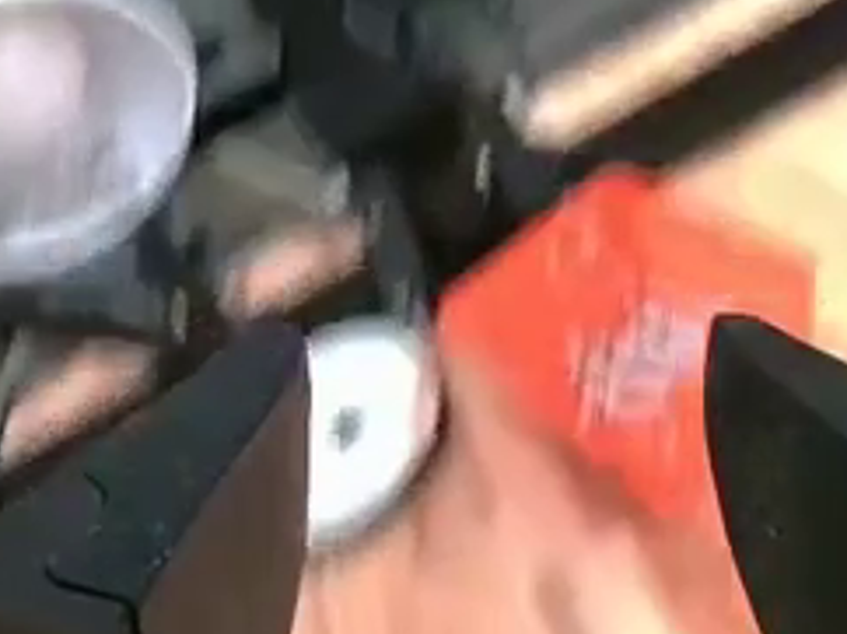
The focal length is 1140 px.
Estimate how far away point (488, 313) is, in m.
0.540
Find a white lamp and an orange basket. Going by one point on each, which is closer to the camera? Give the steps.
White lamp: at (19, 75), depth ≈ 43.2 cm
Orange basket: at (579, 313), depth ≈ 55.8 cm
Comparison: 43.2 < 55.8
Closer: white lamp
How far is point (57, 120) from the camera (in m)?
0.453
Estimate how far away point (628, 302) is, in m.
0.561
